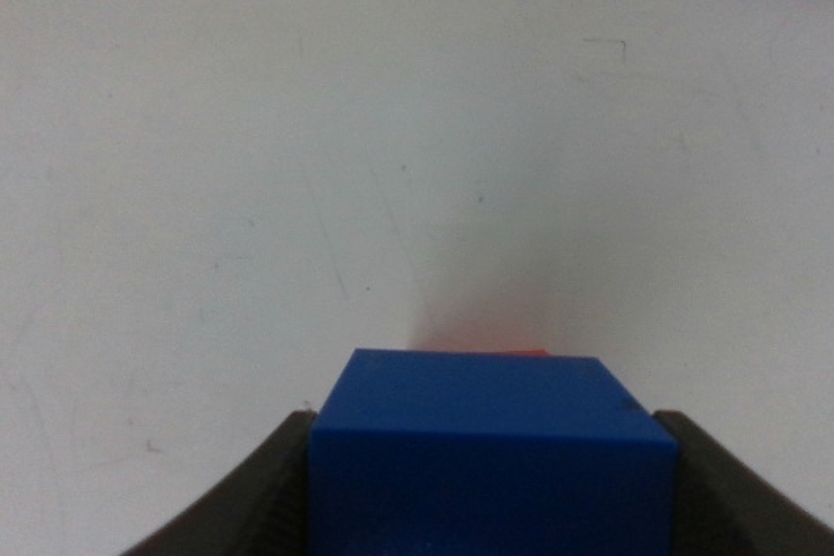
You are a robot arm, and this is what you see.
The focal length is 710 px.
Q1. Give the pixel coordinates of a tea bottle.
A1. tea bottle not visible

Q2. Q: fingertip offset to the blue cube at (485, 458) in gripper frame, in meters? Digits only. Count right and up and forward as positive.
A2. +0.001, +0.002, +0.001

